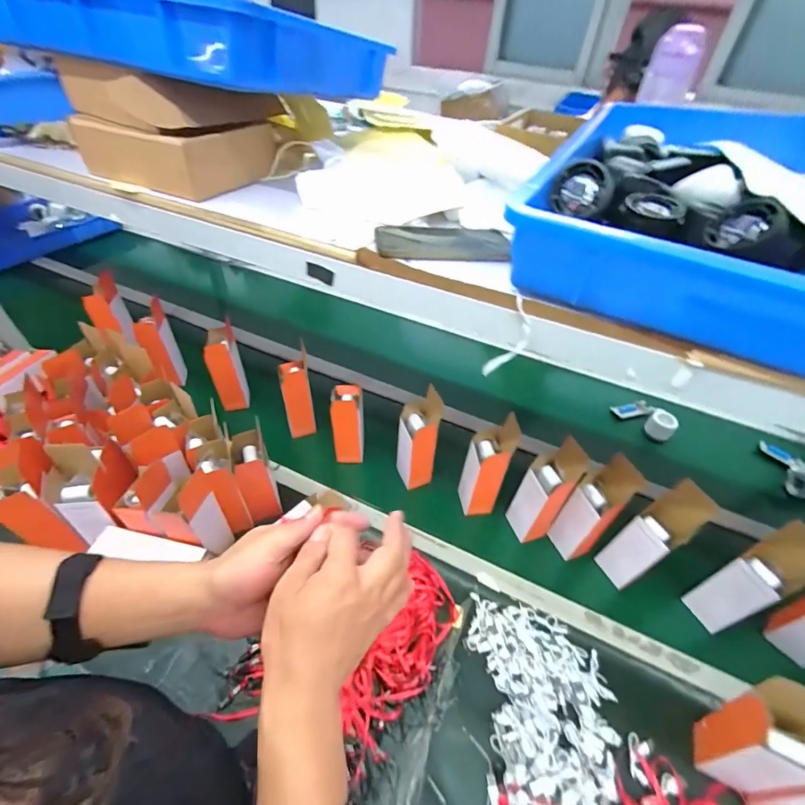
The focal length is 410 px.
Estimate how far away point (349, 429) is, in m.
0.851
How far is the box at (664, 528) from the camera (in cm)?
68.8
